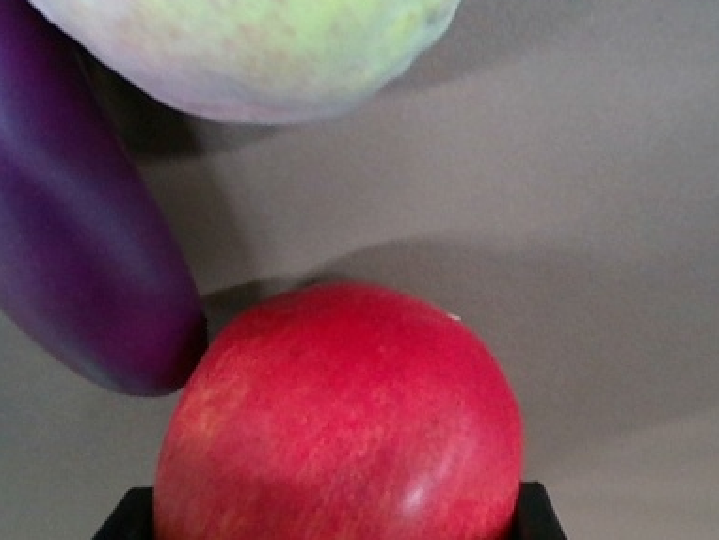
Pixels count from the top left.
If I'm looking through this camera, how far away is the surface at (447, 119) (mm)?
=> 166 millimeters.
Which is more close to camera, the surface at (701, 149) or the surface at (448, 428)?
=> The surface at (448, 428).
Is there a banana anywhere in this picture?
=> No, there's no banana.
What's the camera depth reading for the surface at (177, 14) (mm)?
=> 91 millimeters.
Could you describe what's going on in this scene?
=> A shiny red fruit that looks like an apple sits at the bottom, between two dark gripper fingers. A smooth purple item resembling an eggplant lies on the left, and a pale yellow-green rounded object is partly visible at the top. They rest on a plain greyish surface with soft shadows.
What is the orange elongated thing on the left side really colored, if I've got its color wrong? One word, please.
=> Purple
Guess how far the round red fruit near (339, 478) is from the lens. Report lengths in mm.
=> 121 millimeters.
